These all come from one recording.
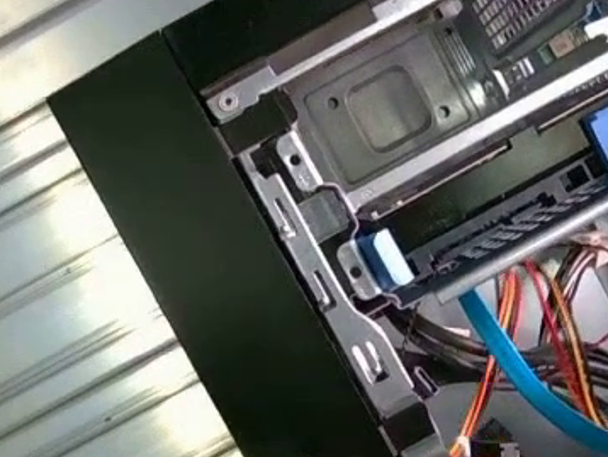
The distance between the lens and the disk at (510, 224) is 7.9 in.
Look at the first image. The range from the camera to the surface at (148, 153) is 6.9 in.
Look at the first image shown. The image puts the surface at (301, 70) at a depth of 7.1 in.
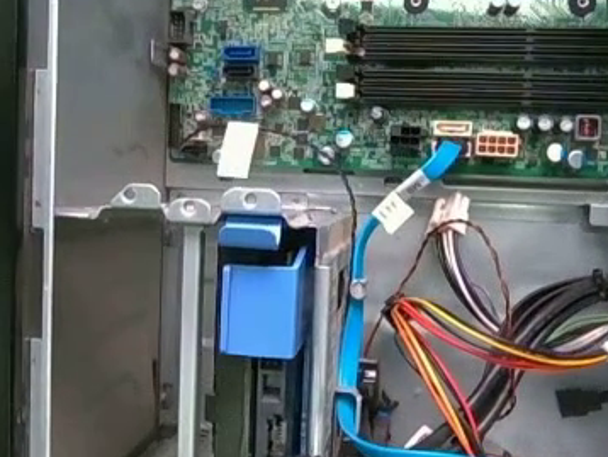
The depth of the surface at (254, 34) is 13.0 in.
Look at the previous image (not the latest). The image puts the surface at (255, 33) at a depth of 6.9 in.
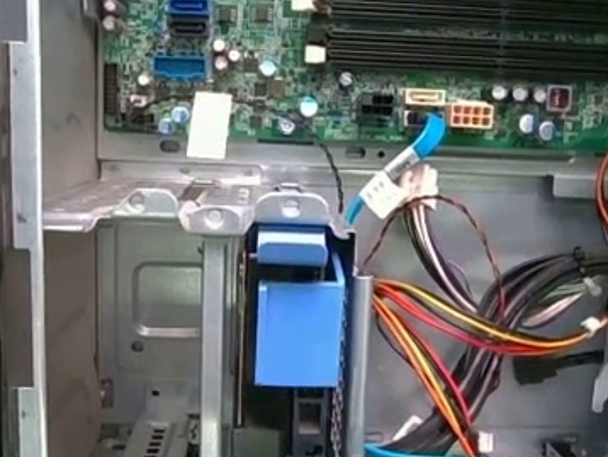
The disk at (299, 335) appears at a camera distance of 6.5 in.
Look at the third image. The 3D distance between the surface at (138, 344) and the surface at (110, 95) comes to 4.6 in.
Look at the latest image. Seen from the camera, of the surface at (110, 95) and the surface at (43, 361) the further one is the surface at (110, 95).
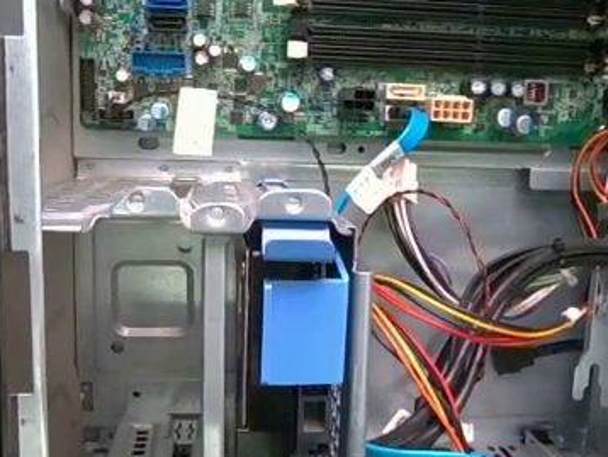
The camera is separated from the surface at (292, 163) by 12.1 in.
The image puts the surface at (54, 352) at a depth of 10.4 in.
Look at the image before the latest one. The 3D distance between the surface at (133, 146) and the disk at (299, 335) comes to 6.6 in.
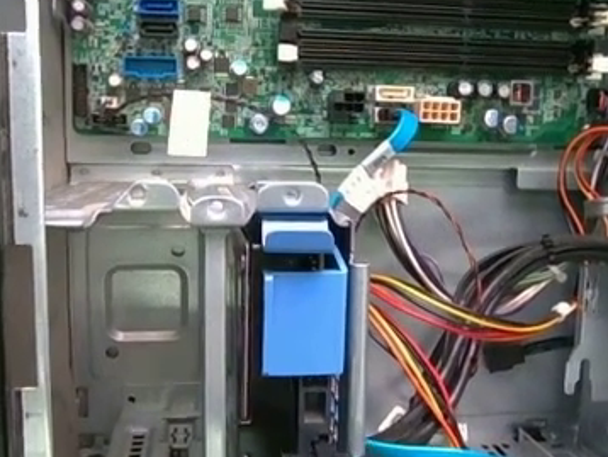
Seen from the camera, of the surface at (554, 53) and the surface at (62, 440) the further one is the surface at (554, 53).
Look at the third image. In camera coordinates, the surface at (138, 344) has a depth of 12.7 in.
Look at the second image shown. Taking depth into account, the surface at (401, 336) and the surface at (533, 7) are 6.5 in apart.
